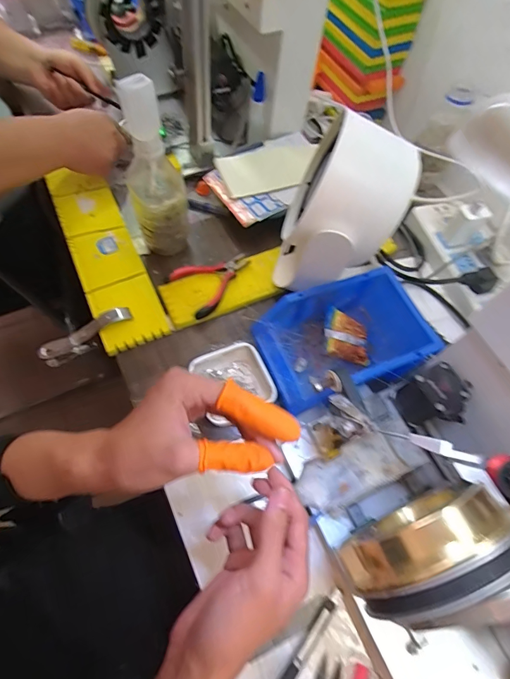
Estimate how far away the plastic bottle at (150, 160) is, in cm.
45.3
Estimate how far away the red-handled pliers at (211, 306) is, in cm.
50.9
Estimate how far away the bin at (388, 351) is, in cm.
44.9
